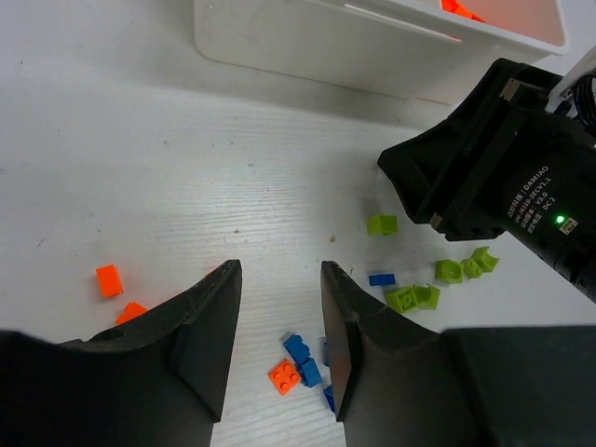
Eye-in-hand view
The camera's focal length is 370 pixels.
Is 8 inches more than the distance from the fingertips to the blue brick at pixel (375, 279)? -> Yep
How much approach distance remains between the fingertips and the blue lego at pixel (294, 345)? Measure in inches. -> 0.3 inches
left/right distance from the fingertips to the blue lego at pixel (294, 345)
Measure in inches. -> Right by 0.1 inches
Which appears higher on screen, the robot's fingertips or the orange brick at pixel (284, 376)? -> The robot's fingertips
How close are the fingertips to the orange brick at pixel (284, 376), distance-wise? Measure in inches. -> 4.4 inches
